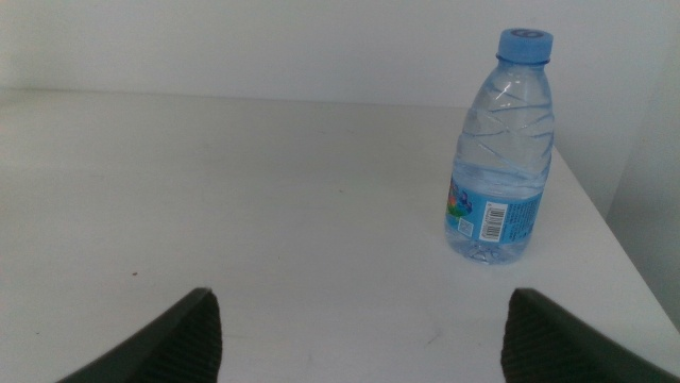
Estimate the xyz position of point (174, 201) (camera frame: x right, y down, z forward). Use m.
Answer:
(-0.147, 0.010, 0.428)

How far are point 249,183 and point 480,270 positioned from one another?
225 millimetres

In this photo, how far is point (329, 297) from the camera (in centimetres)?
33.5

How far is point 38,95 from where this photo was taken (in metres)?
0.615

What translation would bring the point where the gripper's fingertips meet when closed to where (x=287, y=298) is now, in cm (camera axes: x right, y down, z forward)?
(-4.3, 4.3, 21.4)

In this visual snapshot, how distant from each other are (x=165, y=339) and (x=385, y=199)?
0.360m

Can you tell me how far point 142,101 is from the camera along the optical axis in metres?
0.611

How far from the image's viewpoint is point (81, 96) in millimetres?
617

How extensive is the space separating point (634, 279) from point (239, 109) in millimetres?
455

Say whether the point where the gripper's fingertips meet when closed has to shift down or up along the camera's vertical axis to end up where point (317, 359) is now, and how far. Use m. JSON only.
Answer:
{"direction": "down", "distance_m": 0.070}

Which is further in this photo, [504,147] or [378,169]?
[378,169]

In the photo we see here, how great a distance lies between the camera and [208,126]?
560 millimetres

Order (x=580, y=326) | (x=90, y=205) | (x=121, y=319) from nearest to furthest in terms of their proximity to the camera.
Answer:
(x=580, y=326), (x=121, y=319), (x=90, y=205)

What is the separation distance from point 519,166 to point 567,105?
1.157ft

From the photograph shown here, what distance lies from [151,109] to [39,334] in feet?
1.154

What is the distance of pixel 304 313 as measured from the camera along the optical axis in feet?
1.056

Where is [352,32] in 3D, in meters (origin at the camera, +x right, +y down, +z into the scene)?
(0.015, -0.193, 0.589)

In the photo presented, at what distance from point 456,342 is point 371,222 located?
5.28 inches

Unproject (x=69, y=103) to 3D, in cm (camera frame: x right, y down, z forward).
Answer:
(-33.4, -10.7, 59.7)

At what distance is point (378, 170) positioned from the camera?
0.485m

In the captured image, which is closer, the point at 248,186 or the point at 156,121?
the point at 248,186

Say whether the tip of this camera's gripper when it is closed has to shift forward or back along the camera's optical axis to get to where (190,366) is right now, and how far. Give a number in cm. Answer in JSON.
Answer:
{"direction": "back", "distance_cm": 2.1}

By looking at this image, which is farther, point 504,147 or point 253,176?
point 253,176

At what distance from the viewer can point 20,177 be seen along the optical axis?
17.85 inches

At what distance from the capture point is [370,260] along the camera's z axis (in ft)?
1.209

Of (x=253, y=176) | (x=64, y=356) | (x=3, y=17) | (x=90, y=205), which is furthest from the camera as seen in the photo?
(x=3, y=17)

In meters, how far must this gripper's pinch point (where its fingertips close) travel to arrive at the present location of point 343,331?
0.200
